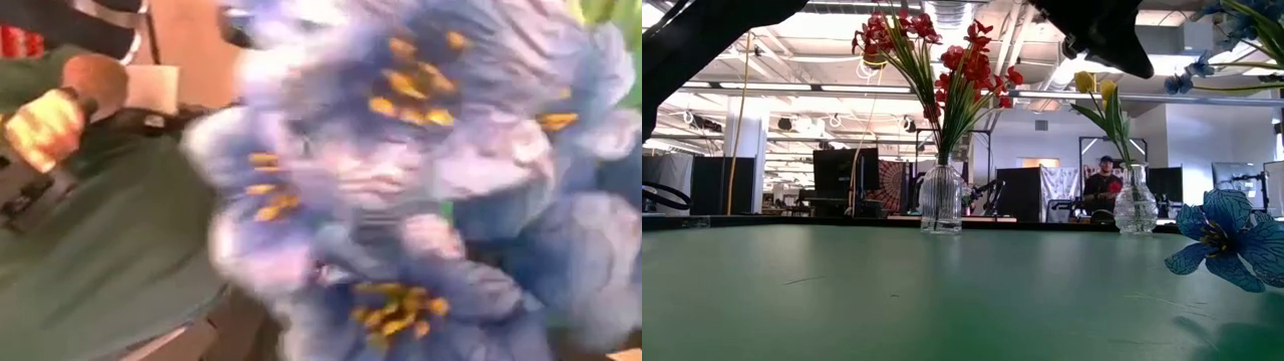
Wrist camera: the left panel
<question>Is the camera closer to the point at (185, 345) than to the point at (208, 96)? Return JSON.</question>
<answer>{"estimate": true}</answer>
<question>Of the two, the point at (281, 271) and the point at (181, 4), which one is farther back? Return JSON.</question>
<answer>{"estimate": "point at (181, 4)"}</answer>
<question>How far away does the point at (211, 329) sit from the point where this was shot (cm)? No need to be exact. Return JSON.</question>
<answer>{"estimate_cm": 7}</answer>
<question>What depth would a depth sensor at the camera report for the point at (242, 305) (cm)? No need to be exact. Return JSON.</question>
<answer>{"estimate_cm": 8}</answer>
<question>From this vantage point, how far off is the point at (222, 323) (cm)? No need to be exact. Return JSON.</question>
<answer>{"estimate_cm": 7}</answer>
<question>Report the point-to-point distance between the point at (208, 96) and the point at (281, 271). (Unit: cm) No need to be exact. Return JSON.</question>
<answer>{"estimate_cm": 220}</answer>
